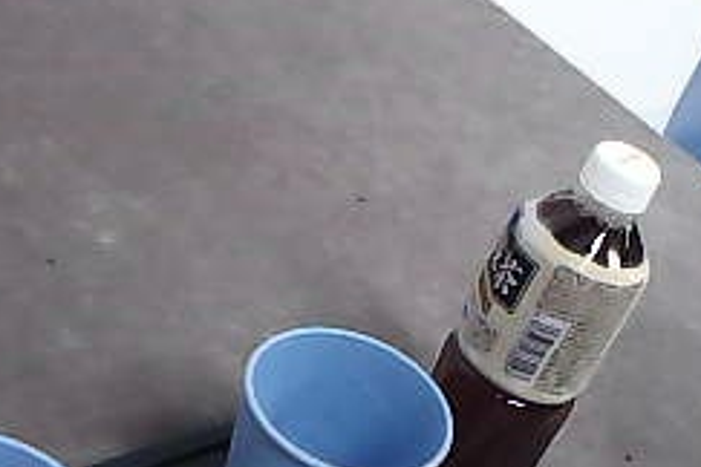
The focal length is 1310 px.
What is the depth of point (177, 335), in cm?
67.2
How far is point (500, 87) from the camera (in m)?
1.081
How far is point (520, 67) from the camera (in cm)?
113.3
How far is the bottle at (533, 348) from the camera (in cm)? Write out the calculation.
Real size ≈ 6.2 cm
Edge pixels: (464, 306), (587, 381)
Size in pixels = √((587 - 464)² + (381 - 306)²) = 144 px
Distance = focal length · real size / size in pixels = 1310 · 6.2 / 144 = 56.4 cm
